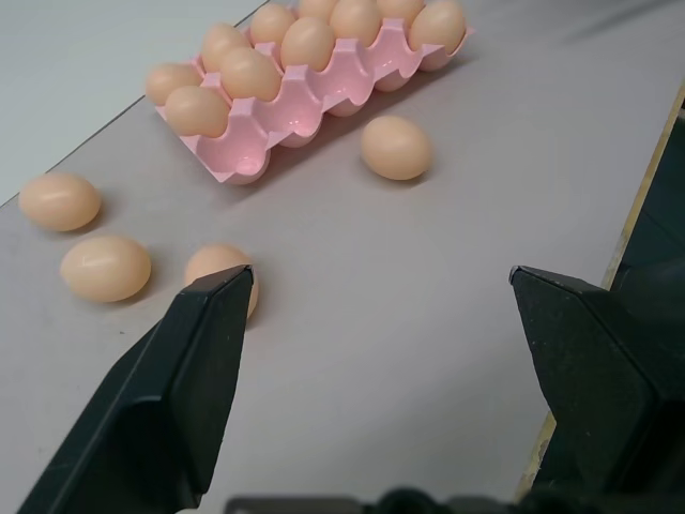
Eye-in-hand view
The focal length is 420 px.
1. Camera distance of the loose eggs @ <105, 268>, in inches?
9.1 in
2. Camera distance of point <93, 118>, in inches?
14.2 in
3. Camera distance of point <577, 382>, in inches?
3.0 in
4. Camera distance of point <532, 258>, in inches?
9.2 in
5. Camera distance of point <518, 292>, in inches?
4.0 in
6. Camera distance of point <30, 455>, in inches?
8.3 in
